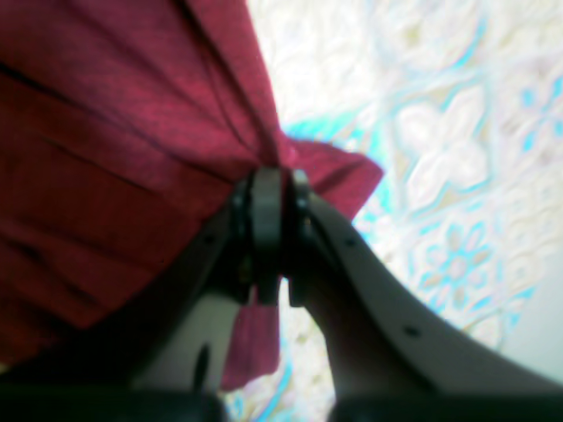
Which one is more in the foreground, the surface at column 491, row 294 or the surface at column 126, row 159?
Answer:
The surface at column 126, row 159
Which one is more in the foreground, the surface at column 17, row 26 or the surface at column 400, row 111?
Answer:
The surface at column 17, row 26
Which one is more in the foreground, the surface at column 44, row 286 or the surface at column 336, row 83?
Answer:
The surface at column 44, row 286
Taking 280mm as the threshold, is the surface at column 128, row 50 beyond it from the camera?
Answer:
No
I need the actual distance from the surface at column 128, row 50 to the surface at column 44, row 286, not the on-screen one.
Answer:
106mm
